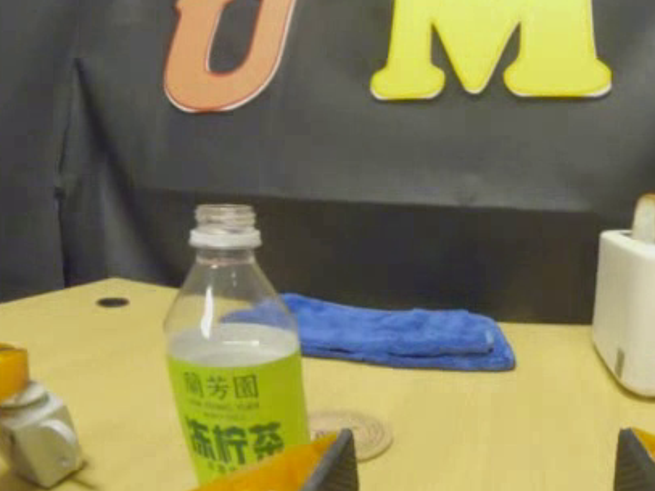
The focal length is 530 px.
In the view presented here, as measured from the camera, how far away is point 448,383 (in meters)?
0.506

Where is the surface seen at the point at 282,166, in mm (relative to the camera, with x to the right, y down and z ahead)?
(-78, -143, 841)

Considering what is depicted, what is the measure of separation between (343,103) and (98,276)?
78.7 cm

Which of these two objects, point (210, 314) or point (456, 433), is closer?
point (210, 314)

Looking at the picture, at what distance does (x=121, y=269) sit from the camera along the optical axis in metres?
1.122

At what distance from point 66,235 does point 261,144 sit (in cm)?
65.5

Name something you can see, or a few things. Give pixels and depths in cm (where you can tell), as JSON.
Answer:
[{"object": "green label", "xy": [235, 375], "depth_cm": 20.0}, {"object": "folded blue towel", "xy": [393, 335], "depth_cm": 61.1}, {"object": "small white teapot", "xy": [32, 435]}, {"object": "round cork coaster", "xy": [374, 438], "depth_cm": 38.6}]

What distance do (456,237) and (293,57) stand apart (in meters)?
0.453

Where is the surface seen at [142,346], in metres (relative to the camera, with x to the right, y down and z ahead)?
(-0.244, 0.143, 0.619)

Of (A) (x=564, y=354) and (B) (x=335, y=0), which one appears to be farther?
(B) (x=335, y=0)

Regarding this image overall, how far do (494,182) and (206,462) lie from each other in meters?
0.578

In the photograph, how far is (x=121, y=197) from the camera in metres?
1.085

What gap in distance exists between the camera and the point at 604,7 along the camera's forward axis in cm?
57.1

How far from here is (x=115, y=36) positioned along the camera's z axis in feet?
3.628

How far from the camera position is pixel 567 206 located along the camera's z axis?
0.618 metres

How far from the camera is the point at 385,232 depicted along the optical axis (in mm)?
755

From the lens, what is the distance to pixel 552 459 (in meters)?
0.326

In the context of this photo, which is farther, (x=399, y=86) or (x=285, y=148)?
(x=285, y=148)
